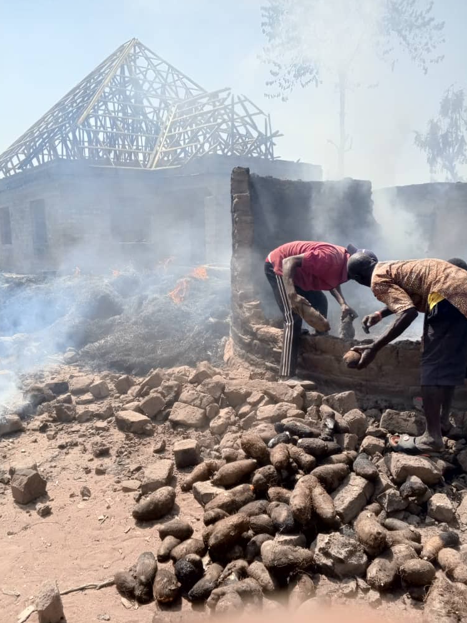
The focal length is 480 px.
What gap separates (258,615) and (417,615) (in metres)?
0.83

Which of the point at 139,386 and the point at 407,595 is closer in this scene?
the point at 407,595

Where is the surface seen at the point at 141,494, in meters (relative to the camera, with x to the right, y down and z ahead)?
(-0.73, 1.45, 3.82)

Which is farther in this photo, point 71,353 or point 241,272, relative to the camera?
point 71,353

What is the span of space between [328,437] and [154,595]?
5.80 ft

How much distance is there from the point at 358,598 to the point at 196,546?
0.96m

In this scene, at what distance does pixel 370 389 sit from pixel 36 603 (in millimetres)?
3582

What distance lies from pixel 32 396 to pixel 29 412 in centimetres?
31

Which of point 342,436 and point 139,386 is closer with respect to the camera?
point 342,436

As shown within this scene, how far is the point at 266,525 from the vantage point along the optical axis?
2.98m

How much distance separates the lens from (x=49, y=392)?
6.14 metres

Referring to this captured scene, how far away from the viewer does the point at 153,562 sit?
111 inches

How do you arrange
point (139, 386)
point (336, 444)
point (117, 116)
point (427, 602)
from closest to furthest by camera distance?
point (427, 602) → point (336, 444) → point (139, 386) → point (117, 116)

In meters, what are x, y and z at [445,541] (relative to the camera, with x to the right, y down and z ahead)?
(1.26, 1.37, 2.86)

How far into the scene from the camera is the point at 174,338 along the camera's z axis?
8263mm

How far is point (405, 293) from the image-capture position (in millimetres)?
3677

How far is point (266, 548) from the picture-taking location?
9.04ft

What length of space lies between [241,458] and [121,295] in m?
7.85

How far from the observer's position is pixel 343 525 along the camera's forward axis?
3048 millimetres

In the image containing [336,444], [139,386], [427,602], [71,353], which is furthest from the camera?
[71,353]

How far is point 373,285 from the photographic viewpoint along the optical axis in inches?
149

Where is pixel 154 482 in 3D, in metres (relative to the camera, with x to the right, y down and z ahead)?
(-0.62, 1.35, 3.80)

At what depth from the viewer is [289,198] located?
27.3 ft
